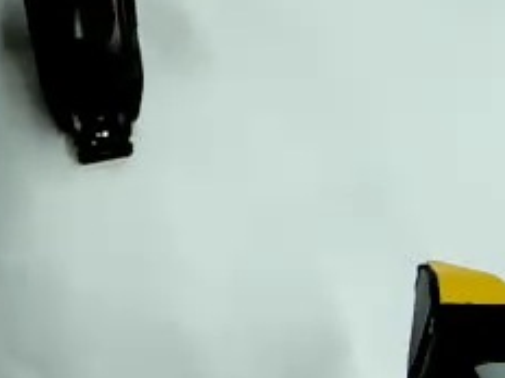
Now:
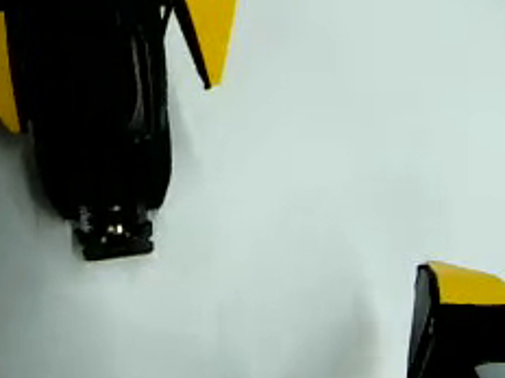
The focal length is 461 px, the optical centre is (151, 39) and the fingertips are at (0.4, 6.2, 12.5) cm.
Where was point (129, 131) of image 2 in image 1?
[113, 54]
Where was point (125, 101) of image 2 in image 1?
[105, 25]
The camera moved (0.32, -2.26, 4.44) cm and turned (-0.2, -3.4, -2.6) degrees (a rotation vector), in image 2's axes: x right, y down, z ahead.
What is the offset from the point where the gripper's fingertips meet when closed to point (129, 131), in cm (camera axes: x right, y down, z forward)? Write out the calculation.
In image 1: (113, 54)
Lens distortion: small
Without the rotation = (113, 54) rotated by (0.2, 3.4, 2.6) degrees = (140, 51)
Parallax in y = 51 − 131 = -80 px
Pixels from centre = 51 − 39 = 12 px
Depth = (focal length × move down − pixels from centre × move ahead) / parallax = (461 × (-2.26) − 12 × 4.44) / (-80) = (-1041.86 − 53.28) / (-80) = -1095.14 / (-80) = 13.7 cm
Right of the camera = (x − centre x) × depth / focal length = (129 − 151) × 13.7 / 461 = -0.7 cm
Down from the camera = (y − centre y) × depth / focal length = (131 − 39) × 13.7 / 461 = 2.7 cm
Offset = (right, down, depth) − fingertips = (-0.7, 2.7, 13.7) − (0.4, 6.2, 12.5) = (-1.1, -3.5, 1.2) cm
If I closed now, would that point be between the fingertips? no
